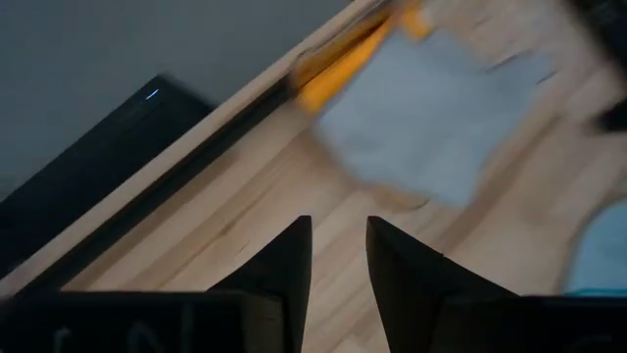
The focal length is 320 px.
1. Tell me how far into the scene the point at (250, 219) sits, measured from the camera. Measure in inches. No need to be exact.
14 inches
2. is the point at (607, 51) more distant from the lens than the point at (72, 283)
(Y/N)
Y
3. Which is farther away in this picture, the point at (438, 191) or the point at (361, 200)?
the point at (361, 200)
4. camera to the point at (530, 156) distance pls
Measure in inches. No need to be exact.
17 inches
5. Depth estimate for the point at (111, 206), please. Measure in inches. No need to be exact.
12 inches
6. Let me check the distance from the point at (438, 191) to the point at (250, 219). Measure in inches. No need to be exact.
8 inches
